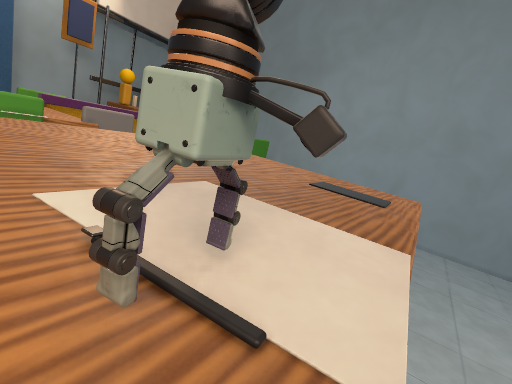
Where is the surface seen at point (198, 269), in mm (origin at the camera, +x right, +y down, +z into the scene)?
(-57, 76, 276)

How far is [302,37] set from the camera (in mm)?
3867

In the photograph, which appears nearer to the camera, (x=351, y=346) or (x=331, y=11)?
(x=351, y=346)

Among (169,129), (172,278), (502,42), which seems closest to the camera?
(169,129)

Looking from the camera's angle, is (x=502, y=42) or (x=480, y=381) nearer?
(x=480, y=381)

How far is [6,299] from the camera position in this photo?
0.624 feet

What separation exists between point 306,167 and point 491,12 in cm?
248.8

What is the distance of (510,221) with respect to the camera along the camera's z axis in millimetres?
2868

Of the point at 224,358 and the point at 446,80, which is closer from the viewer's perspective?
the point at 224,358

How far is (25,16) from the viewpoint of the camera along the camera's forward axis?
3054mm

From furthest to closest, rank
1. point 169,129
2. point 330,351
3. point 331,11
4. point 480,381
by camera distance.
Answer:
1. point 331,11
2. point 480,381
3. point 330,351
4. point 169,129

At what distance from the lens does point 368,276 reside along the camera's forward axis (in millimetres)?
350

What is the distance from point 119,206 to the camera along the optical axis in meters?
0.147

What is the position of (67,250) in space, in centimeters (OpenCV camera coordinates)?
(-17.6, 5.5, 26.3)

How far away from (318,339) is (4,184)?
44.2 centimetres

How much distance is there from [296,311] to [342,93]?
3.824 metres

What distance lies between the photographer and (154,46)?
4397 millimetres

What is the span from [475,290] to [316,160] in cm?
221.2

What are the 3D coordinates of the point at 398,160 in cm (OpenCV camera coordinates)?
(170.4, -37.7, 336.0)

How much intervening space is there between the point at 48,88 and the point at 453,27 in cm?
467.9

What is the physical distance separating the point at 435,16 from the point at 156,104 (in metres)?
3.999

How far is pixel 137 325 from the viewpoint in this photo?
7.63 inches

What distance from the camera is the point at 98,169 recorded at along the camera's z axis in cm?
56.5
